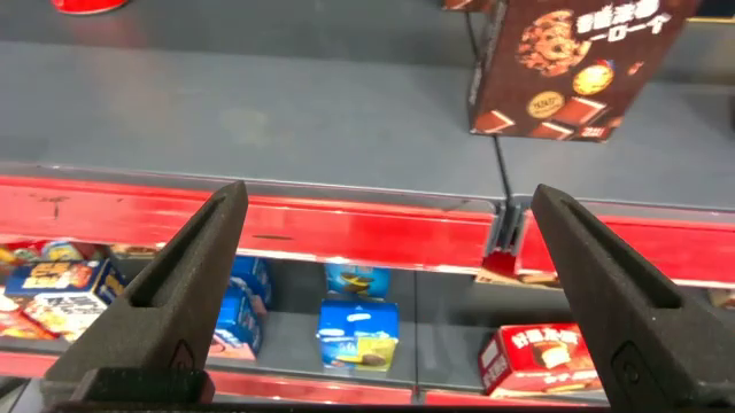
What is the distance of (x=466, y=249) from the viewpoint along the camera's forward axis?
217 millimetres

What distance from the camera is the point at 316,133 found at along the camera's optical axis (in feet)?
0.80

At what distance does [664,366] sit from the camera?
69mm

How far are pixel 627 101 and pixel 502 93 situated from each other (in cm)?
7.2

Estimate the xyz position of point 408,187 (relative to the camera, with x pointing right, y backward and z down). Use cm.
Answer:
(2.5, -21.6, -1.2)

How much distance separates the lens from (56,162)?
0.23 metres

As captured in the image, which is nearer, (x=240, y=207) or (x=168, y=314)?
(x=168, y=314)

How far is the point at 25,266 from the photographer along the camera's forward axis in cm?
45.9

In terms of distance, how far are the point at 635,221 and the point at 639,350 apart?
16.0cm

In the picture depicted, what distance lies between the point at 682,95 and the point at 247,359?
0.56m

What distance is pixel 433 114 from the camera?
0.849ft

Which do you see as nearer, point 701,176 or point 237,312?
point 701,176

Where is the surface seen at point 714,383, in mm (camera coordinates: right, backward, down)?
(59, -63, 29)

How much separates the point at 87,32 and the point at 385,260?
0.33m

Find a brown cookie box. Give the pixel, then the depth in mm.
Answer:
[563,64], 203 mm

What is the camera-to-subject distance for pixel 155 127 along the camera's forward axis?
0.25m

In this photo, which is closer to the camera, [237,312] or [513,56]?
[513,56]

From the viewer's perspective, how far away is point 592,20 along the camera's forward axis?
0.18 meters
